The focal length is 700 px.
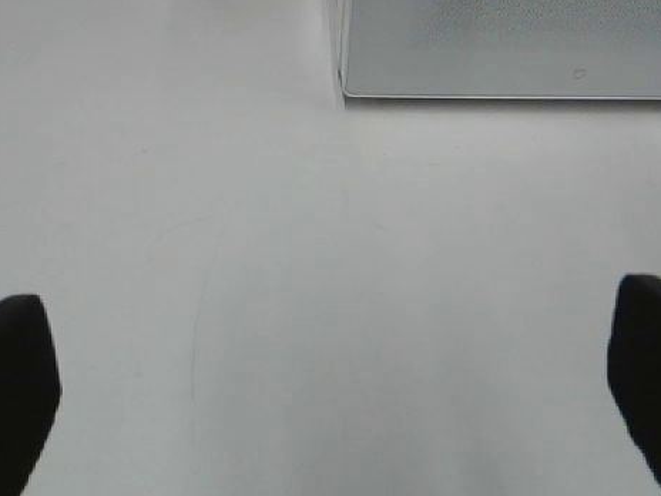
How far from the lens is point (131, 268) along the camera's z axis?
1.360ft

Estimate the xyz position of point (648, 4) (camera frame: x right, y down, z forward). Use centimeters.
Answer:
(20.7, -15.8, 44.8)

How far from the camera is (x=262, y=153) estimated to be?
47.9cm

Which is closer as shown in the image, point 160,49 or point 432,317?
point 432,317

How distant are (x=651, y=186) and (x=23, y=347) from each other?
44.5cm

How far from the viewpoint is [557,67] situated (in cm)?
48.6

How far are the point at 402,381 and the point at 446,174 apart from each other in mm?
153

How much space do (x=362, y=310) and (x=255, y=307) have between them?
60 mm

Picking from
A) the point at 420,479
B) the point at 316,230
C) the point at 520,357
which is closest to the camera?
the point at 420,479

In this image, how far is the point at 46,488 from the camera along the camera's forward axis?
0.335m

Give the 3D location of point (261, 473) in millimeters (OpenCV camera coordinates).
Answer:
(-32, 106, 342)

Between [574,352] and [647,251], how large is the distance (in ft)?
0.306

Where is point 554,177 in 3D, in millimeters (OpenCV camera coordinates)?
(151, -47, 470)

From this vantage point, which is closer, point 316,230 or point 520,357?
point 520,357

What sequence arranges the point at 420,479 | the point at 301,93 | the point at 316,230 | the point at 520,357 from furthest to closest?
the point at 301,93, the point at 316,230, the point at 520,357, the point at 420,479

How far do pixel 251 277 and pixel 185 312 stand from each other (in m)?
0.043

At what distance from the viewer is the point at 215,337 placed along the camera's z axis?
15.24 inches

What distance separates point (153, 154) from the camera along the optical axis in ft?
1.558

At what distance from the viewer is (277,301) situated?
40.3 centimetres

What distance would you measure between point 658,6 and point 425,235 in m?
0.215

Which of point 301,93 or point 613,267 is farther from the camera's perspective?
point 301,93

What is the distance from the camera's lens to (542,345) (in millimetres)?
390

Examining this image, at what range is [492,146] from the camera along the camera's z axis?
1.598 feet
